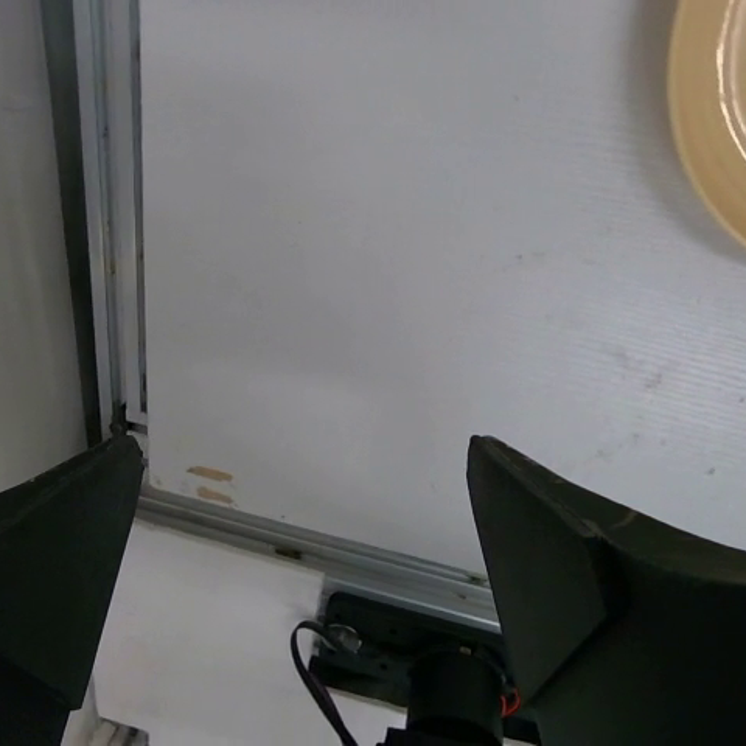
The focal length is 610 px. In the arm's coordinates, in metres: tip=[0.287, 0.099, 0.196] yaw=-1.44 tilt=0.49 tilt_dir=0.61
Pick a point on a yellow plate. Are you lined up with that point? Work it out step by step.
Yellow plate: at (742, 69)
Spot straight below the gripper: (396, 257)
Gap right in the image ≈ 0.132 m
Gap up in the image ≈ 0.085 m
Image right, in the arm's axes = (cos(yaw), sin(yaw)) = (cos(-1.44), sin(-1.44)) = (0.130, -0.991)
Image up, in the arm's axes = (-sin(yaw), cos(yaw)) = (0.991, 0.130)
Move = gap right × image right + gap up × image up = 0.132 × (0.130, -0.991) + 0.085 × (0.991, 0.130) = (0.101, -0.120) m
Goal = tip + move = (0.287, 0.099) + (0.101, -0.120) = (0.388, -0.021) m
Length of the move = √(0.101² + (-0.120)²) = 0.157 m
Lined up (within 0.02 m)? 0.157 ≥ 0.02, so no
